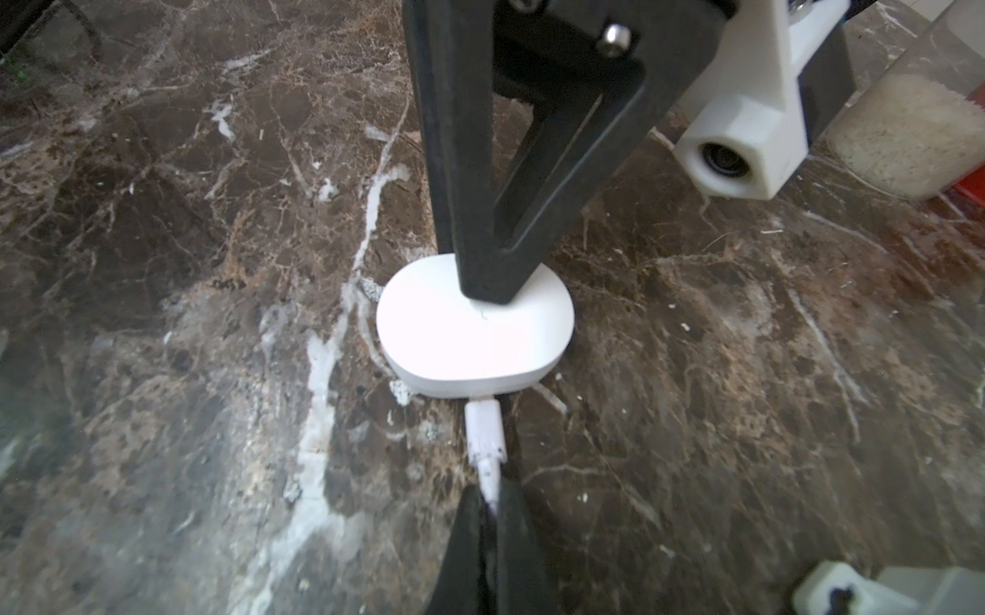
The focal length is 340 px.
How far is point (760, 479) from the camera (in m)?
0.112
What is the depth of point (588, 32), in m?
0.072
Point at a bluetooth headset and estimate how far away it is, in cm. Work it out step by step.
Position in the image: (474, 329)
Edge pixels: (376, 326), (573, 326)
Size in pixels = 573 - 376 = 197 px
True size ≈ 5.8 cm
Distance from the camera = focal length × true size / size in pixels = 340 × 5.8 / 197 = 10.0 cm
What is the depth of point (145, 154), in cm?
15.1
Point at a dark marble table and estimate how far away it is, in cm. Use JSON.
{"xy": [160, 266], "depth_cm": 12.6}
